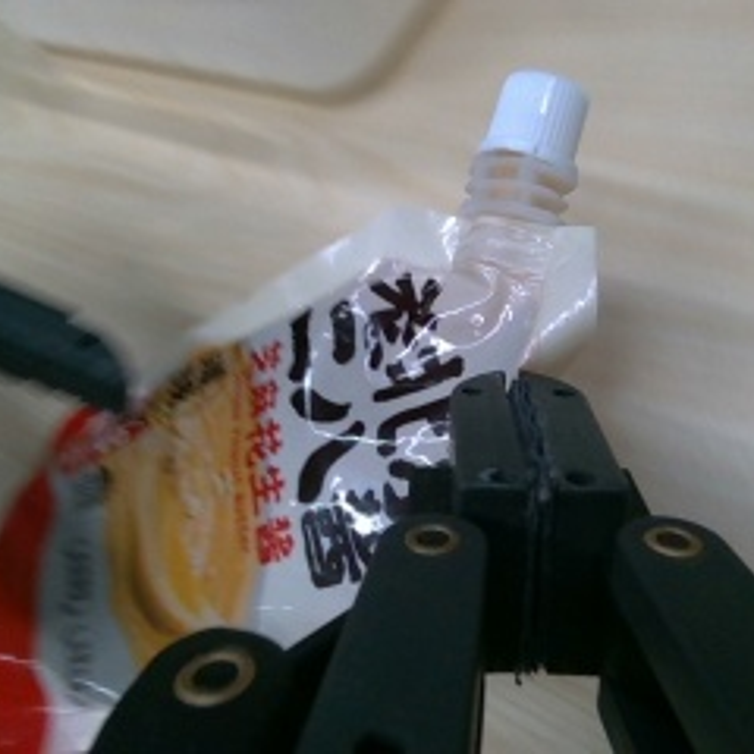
Planning a pinch grasp on the white screw cap: how wide is it? Use centimetres.
=> about 1.3 centimeters
Find the distance between the white screw cap and the camera. Use centimetres.
=> about 10.0 centimeters
